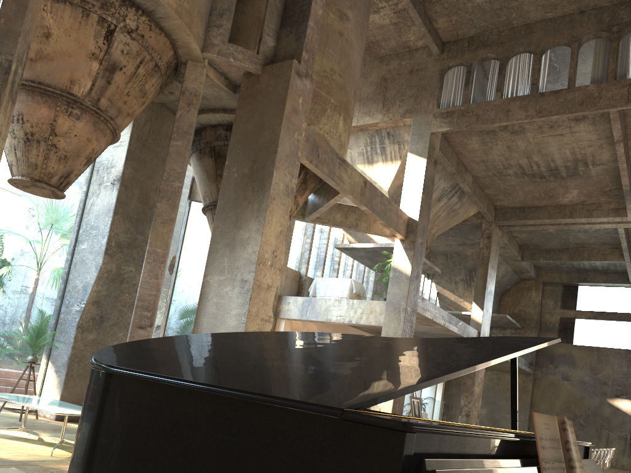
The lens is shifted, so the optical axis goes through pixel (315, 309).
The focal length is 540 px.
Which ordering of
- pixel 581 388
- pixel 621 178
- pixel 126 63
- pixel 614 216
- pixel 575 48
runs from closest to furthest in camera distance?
1. pixel 126 63
2. pixel 575 48
3. pixel 621 178
4. pixel 614 216
5. pixel 581 388

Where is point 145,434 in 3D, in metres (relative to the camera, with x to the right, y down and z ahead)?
(-0.36, 0.26, 1.14)

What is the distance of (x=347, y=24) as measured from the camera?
11.8 meters

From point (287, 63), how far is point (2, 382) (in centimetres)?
3499

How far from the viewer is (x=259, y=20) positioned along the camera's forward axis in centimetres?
1095

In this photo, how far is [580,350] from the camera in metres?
27.1

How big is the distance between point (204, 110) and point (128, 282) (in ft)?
12.3

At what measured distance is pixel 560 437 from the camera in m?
1.34

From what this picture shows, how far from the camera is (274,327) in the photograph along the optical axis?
56.1ft

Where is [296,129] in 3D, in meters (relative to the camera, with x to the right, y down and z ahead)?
(-0.31, -2.96, 8.90)

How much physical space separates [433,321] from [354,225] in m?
3.95

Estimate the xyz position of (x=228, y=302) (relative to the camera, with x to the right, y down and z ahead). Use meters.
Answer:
(-1.35, -0.11, 8.41)

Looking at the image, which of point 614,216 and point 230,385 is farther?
point 614,216

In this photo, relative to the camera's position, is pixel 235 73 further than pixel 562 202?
No

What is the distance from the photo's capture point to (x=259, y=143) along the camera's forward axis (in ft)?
28.8

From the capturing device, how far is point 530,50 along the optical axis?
14076mm

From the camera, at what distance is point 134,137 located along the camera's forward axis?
10433 millimetres

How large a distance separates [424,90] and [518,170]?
4.50 metres

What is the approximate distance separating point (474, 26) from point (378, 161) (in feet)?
14.6

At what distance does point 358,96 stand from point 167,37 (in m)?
9.26

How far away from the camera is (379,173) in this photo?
56.1 feet

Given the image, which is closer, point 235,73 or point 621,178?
point 235,73

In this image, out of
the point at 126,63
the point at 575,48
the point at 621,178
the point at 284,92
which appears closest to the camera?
the point at 126,63
